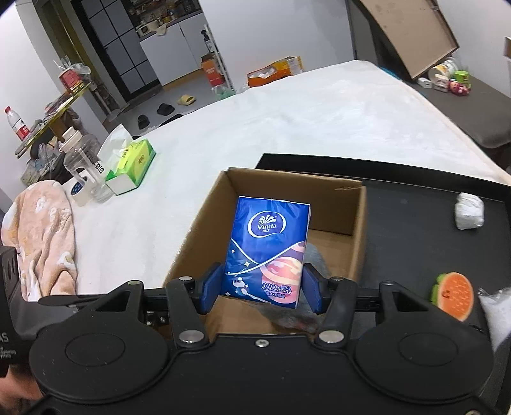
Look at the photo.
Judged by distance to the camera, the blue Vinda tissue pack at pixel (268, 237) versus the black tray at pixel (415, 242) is closer.
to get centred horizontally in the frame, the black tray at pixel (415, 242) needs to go left.
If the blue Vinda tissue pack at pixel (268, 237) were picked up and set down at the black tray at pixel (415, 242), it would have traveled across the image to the right.
